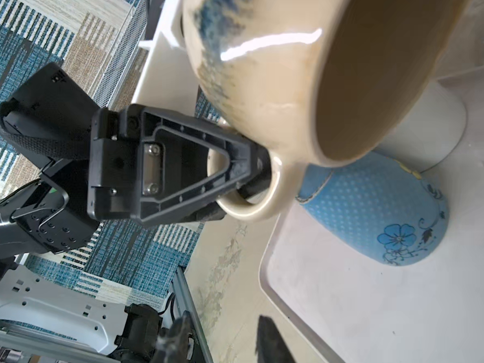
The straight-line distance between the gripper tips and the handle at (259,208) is 55 mm.
